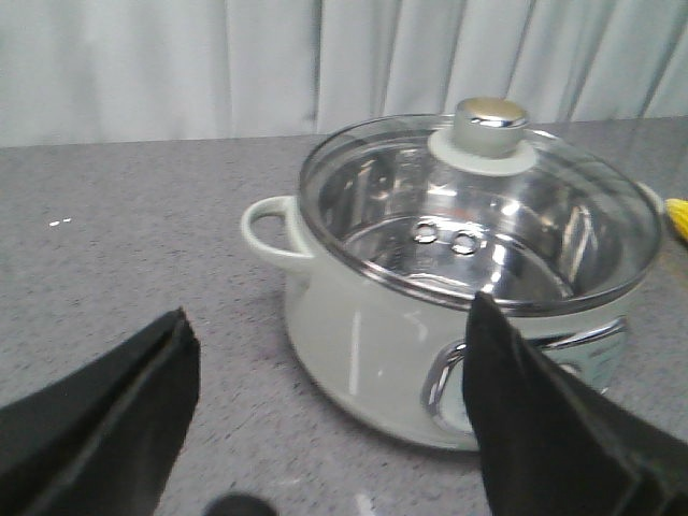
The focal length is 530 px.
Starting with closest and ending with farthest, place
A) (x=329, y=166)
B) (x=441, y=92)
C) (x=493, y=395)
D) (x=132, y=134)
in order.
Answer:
(x=493, y=395) → (x=329, y=166) → (x=132, y=134) → (x=441, y=92)

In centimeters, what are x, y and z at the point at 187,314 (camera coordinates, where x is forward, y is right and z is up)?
(43.7, -13.0, -6.6)

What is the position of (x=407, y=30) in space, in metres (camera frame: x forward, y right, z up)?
(0.686, 0.082, 0.264)

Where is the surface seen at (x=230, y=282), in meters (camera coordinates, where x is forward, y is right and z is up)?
(0.473, -0.103, -0.043)

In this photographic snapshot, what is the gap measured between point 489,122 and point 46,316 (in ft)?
1.207

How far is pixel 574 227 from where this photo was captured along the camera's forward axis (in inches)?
15.23

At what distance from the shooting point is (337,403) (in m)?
0.374

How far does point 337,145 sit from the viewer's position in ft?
1.301

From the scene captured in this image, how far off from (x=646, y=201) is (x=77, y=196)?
0.535 m

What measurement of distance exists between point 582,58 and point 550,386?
2.692ft

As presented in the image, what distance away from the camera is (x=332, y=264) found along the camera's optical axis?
30.1 centimetres

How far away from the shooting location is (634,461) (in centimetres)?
6.6

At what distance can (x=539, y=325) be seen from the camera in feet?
0.891

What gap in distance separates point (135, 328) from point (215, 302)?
65 mm

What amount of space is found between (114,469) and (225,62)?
63.5 centimetres

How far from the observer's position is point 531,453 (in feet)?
0.283

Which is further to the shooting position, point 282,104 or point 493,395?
point 282,104

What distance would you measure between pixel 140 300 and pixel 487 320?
39.5 cm

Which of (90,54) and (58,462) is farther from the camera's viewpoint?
(90,54)

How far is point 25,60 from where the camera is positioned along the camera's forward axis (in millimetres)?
598

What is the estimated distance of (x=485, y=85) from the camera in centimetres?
76.7

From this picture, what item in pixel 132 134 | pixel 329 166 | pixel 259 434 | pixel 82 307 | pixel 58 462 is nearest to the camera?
pixel 58 462

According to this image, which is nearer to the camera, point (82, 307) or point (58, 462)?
point (58, 462)
